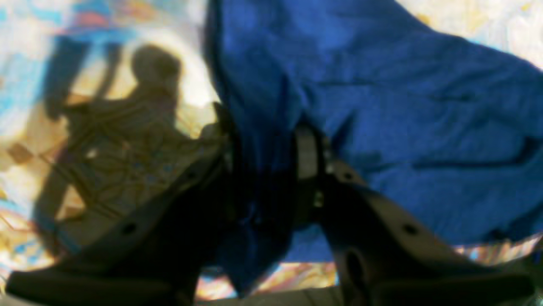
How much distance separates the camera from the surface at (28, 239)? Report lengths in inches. 3.9 inches.
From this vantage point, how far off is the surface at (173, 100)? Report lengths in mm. 96 millimeters.
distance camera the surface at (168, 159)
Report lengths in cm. 10.5 centimeters.
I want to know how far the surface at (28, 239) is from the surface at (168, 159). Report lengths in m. 0.069 meters.
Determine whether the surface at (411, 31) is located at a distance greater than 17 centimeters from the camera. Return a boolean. False
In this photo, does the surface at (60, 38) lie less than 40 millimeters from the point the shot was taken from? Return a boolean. False
